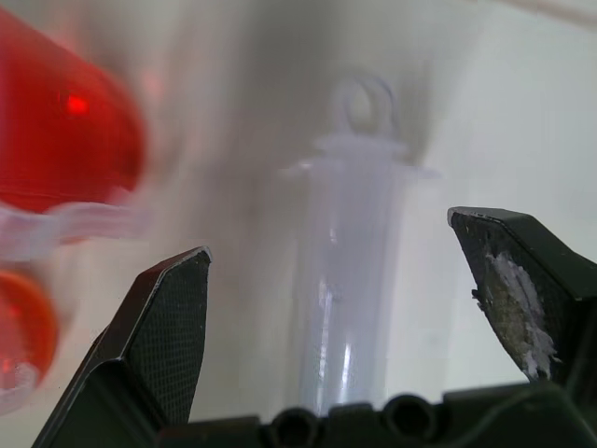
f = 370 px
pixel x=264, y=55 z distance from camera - 5 inches
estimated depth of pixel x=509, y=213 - 3 inches
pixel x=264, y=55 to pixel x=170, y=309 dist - 4 inches
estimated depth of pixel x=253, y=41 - 5 inches
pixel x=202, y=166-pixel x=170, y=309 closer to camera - pixel x=170, y=309
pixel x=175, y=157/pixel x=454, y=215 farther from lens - pixel x=175, y=157
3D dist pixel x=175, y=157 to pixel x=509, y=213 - 4 inches
